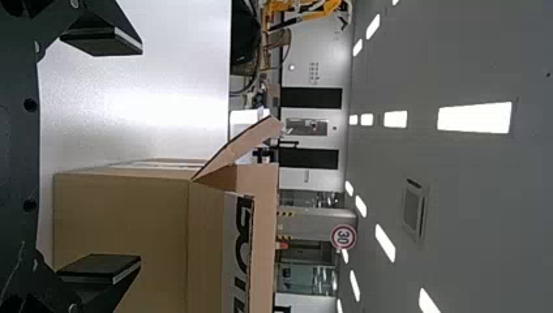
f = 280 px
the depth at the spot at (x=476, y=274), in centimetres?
268.1 centimetres
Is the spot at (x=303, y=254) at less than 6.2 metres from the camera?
Nope
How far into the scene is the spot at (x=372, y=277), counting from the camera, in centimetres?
629.1 centimetres
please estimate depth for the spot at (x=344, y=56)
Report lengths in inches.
383.7 inches
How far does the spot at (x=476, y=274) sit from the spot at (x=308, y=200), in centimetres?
757.2 centimetres
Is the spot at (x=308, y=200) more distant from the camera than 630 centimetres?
Yep
